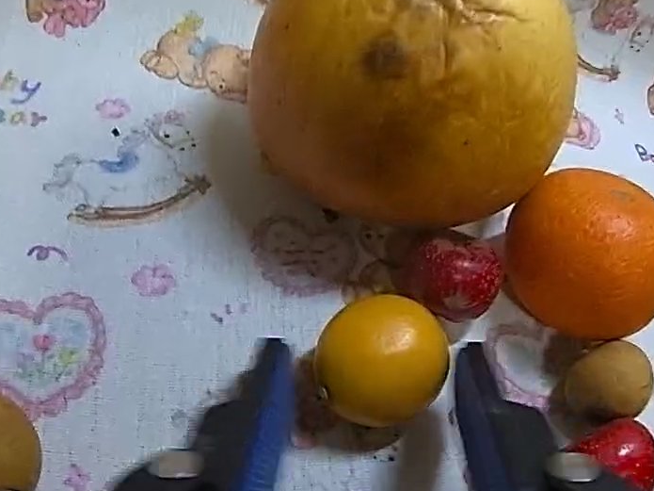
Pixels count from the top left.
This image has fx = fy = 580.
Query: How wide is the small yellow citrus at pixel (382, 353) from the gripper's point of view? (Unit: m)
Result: 0.028
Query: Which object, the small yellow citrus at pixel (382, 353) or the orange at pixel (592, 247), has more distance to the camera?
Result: orange
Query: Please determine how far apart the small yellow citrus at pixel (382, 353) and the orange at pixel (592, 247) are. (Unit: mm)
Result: 59
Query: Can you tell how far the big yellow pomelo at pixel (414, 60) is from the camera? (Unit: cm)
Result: 11.5
